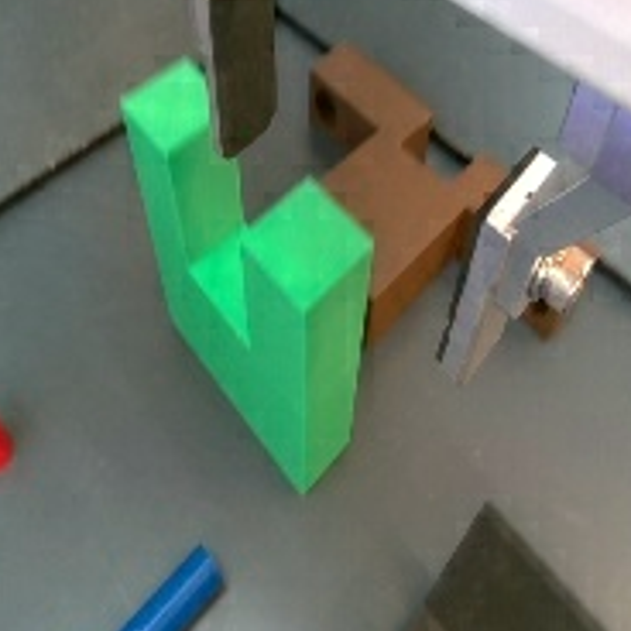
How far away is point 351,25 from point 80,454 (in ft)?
0.859

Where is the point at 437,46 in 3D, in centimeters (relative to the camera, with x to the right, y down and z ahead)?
(7.2, -11.9, 32.0)

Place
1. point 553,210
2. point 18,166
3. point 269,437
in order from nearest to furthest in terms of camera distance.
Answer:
1. point 553,210
2. point 269,437
3. point 18,166

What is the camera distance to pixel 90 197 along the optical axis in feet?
1.033

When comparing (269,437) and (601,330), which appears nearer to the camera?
(269,437)

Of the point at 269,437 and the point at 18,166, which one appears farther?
the point at 18,166

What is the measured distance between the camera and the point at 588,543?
0.227 m

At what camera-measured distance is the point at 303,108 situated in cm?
35.6

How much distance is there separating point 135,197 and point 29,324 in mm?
82

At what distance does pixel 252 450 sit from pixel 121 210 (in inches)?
5.54

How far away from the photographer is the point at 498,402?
25.7cm

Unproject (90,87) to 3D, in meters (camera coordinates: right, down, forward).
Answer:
(-0.137, -0.105, 0.327)

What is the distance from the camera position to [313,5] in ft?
1.239

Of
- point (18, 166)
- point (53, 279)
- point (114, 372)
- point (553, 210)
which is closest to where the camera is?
point (553, 210)

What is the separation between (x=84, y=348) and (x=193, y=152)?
117 mm

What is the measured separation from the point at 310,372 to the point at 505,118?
19.8 cm

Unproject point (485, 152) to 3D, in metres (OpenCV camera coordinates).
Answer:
(0.100, -0.072, 0.320)

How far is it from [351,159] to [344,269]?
0.137 meters

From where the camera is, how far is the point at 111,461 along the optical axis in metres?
0.238

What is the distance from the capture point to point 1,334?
0.881 ft

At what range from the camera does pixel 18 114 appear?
305mm

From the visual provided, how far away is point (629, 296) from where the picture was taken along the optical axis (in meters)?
0.290

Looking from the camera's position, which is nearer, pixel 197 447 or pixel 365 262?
pixel 365 262
